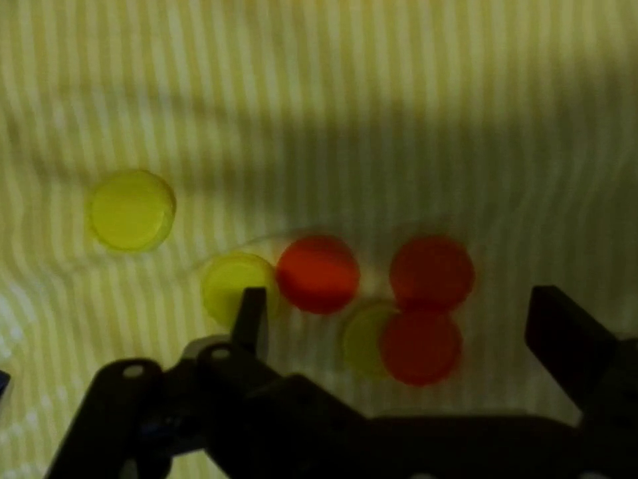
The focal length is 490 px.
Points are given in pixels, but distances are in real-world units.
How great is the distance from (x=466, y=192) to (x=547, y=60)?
0.174 feet

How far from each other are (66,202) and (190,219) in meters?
0.049

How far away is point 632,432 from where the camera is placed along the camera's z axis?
8.3cm

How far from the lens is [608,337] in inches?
5.01

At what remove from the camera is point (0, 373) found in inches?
8.34

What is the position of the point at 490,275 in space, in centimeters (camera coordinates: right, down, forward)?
(6.6, 1.4, 18.9)

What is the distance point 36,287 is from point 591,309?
21.8 centimetres

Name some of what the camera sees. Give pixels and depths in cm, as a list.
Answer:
- yellow disc (226, 283): 19.3 cm

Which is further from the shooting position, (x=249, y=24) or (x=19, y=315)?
(x=19, y=315)

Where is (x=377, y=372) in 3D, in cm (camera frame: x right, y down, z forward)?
(2.3, 5.4, 19.7)

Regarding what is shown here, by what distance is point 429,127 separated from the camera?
0.178m

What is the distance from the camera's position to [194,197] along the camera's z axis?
18.7cm

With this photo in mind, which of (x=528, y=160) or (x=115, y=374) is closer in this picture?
(x=115, y=374)

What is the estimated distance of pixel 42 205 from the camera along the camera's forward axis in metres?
0.188

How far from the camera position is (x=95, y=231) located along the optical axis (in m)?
0.182

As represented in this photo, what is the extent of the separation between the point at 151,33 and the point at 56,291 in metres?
0.109

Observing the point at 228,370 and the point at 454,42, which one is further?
the point at 454,42

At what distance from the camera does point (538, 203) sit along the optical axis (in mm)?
181
